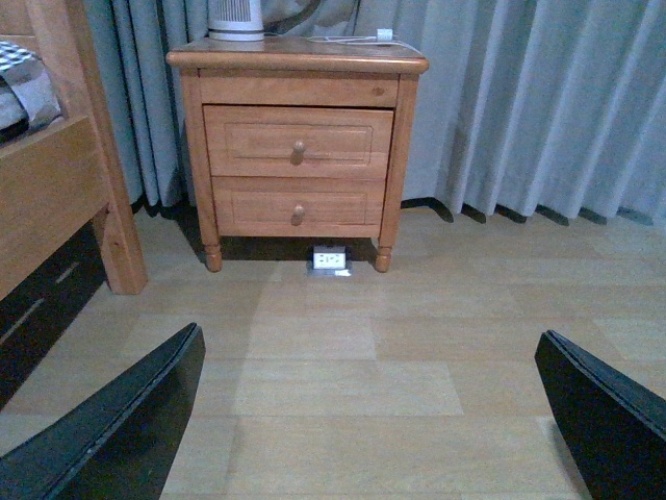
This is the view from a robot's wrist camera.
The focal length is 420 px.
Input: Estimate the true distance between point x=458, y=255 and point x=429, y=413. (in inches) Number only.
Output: 21.3
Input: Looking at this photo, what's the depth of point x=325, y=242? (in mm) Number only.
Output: 1115
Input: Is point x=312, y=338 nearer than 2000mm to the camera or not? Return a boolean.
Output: true
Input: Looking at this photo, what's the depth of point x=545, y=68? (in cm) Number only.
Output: 110.3
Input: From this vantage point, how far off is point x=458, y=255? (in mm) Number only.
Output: 1120
